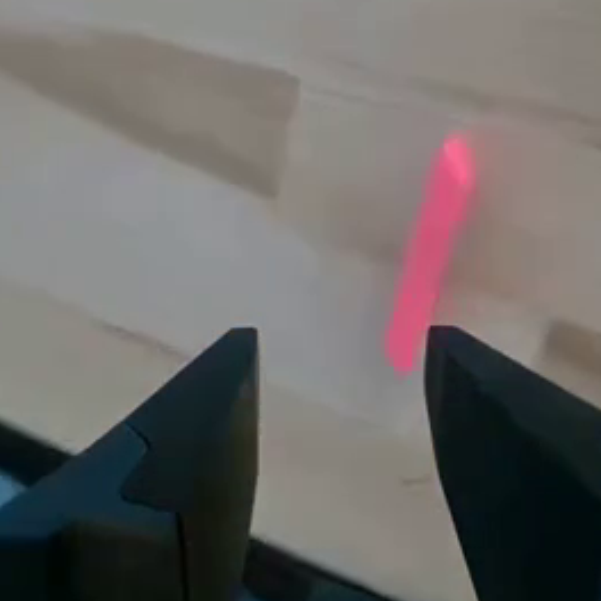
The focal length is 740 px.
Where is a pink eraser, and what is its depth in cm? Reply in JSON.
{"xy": [451, 176], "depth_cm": 16.4}
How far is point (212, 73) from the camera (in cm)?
18.2
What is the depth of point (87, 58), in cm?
19.5
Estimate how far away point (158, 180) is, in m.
0.20
